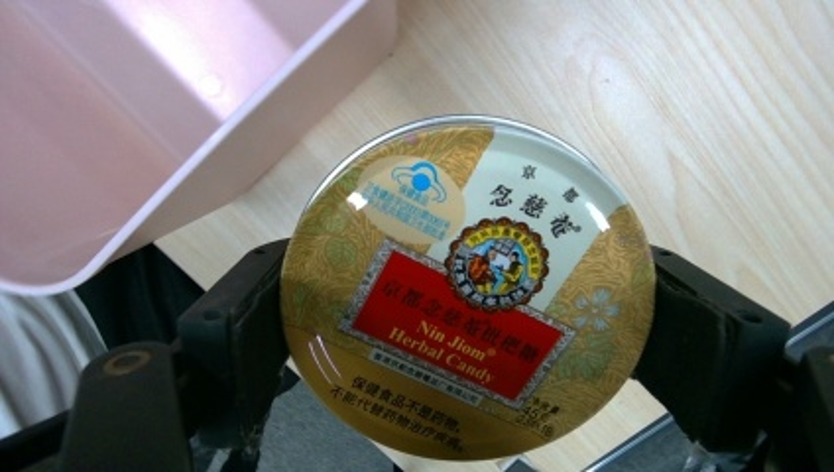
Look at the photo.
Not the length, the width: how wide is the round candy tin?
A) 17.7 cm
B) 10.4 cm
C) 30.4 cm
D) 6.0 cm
D
